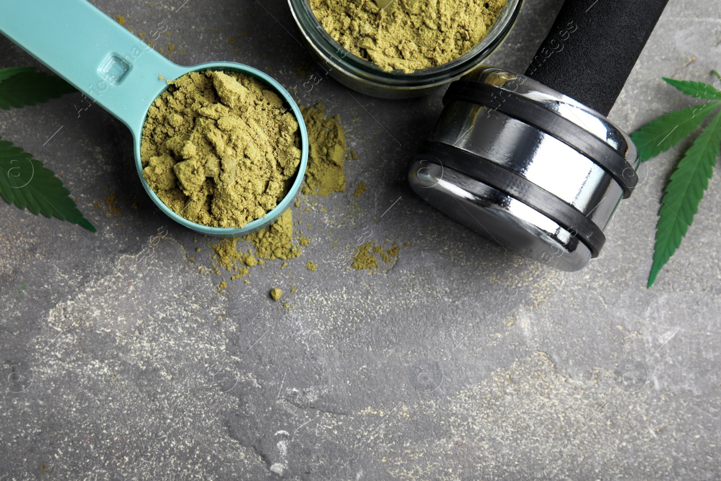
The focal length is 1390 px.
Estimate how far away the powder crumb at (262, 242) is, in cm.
51.1
